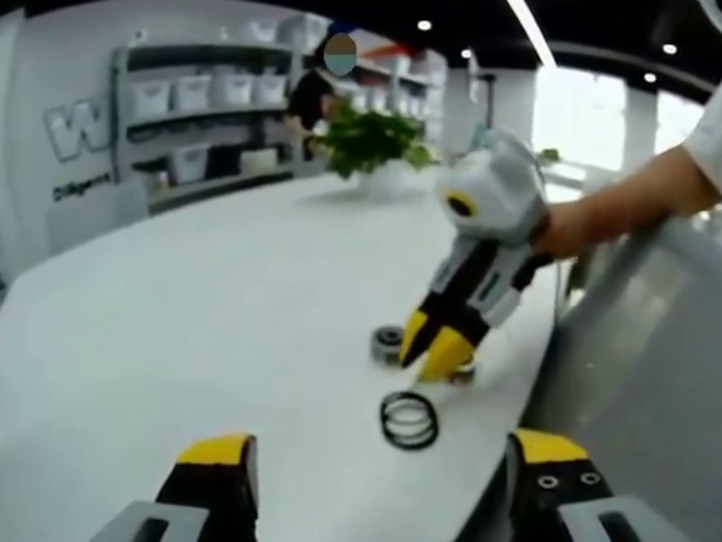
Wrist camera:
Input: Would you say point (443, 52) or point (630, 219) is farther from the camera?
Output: Point (443, 52).
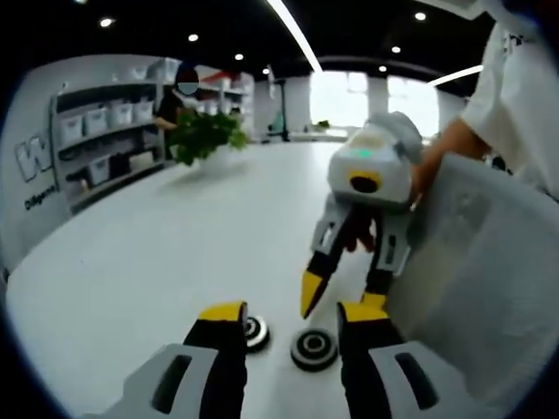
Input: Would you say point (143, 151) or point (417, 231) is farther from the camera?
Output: Point (143, 151).
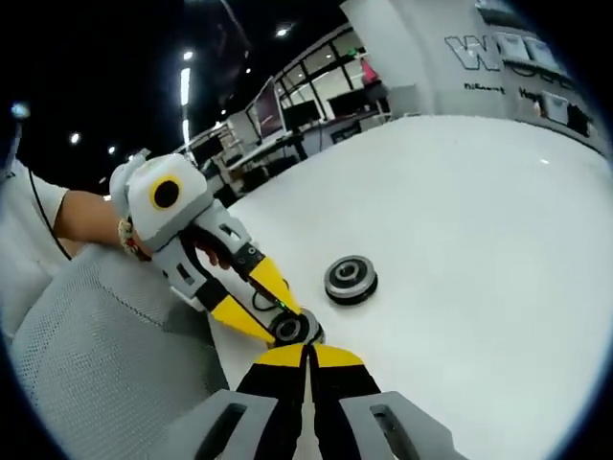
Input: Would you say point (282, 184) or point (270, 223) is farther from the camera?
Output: Point (282, 184).
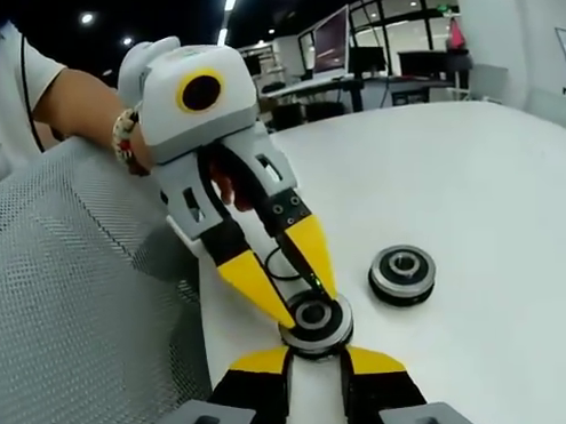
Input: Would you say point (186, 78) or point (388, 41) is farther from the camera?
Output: Point (388, 41).
